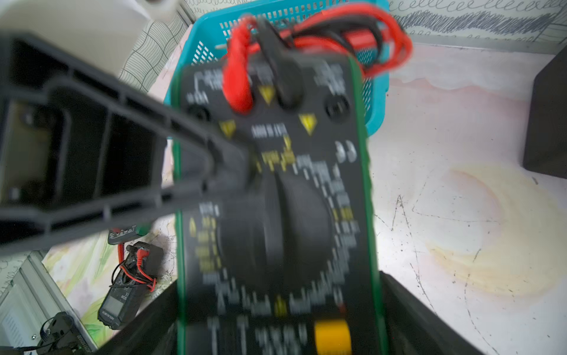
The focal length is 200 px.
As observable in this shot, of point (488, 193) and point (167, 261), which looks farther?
point (167, 261)

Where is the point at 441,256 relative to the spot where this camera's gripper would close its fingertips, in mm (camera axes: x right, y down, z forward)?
(206, 48, 159)

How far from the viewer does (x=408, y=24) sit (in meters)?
0.374

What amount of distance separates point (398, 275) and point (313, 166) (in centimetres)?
26.7

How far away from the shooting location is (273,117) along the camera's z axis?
0.253ft

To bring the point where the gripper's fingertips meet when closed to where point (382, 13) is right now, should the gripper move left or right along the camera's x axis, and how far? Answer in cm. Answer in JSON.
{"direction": "right", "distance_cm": 5.0}

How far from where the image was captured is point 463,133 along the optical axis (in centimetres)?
29.1

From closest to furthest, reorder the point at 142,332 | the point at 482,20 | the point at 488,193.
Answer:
the point at 142,332
the point at 488,193
the point at 482,20

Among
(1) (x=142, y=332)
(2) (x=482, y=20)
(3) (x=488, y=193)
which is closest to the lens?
(1) (x=142, y=332)

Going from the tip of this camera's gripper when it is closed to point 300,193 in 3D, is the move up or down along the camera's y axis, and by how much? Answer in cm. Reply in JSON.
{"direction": "up", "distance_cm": 4.4}

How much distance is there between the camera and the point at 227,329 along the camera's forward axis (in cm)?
7.5

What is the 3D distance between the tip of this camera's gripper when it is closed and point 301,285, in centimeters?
2.5

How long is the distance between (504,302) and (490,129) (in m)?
0.208

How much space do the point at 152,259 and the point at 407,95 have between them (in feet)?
1.688

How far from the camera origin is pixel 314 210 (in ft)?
0.247

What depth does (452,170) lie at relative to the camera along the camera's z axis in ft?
0.922

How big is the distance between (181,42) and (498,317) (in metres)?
0.820

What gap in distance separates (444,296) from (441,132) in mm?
211

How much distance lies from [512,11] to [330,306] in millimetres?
485

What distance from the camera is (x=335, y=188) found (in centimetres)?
7.6

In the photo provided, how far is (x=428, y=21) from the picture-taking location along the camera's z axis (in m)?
0.356

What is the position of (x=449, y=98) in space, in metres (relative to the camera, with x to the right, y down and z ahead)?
(0.267, -0.111, 0.313)

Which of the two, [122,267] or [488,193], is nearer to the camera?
[488,193]

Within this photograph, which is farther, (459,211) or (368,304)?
(459,211)

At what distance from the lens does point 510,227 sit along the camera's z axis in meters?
0.243

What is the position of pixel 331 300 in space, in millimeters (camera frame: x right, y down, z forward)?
(19, 44, 73)

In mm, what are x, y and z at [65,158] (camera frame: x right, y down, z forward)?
(-69, -5, 64)
